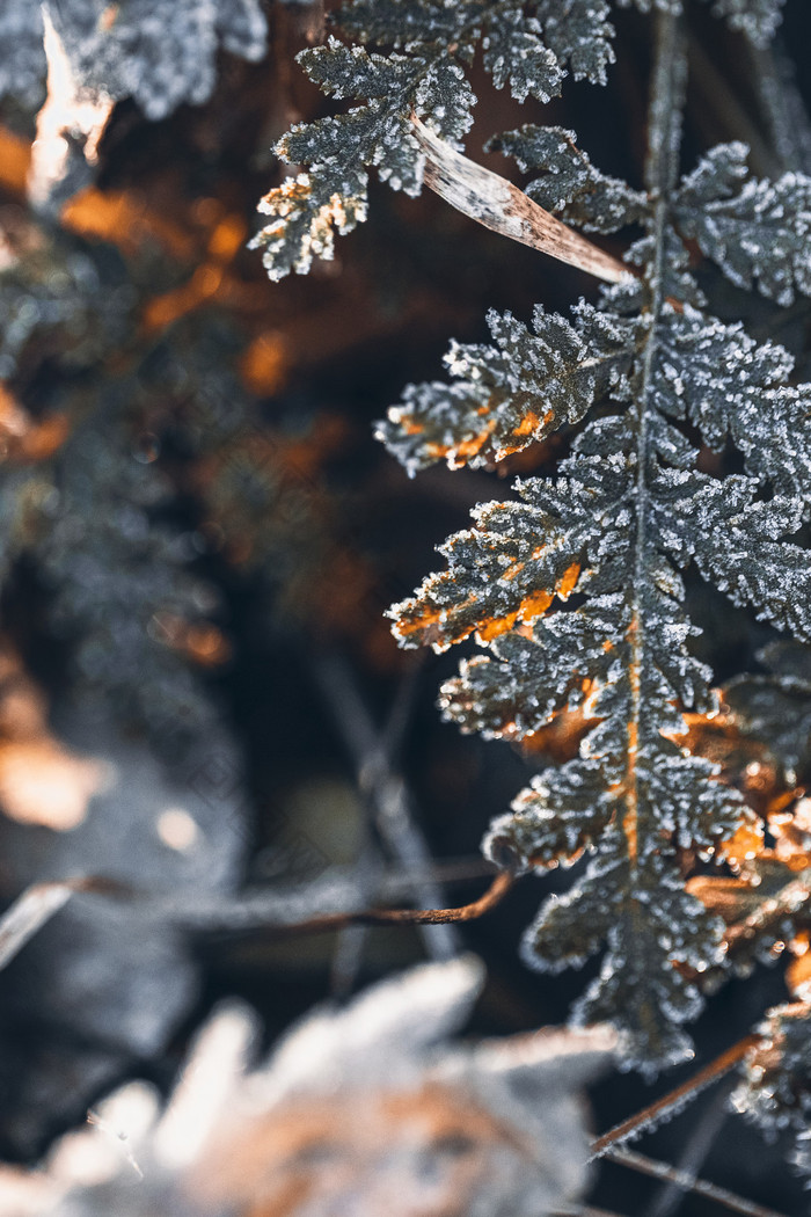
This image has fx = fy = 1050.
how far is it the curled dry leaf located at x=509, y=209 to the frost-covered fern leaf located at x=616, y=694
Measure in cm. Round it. 3 centimetres.
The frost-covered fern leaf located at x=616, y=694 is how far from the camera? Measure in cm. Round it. 7 centimetres.
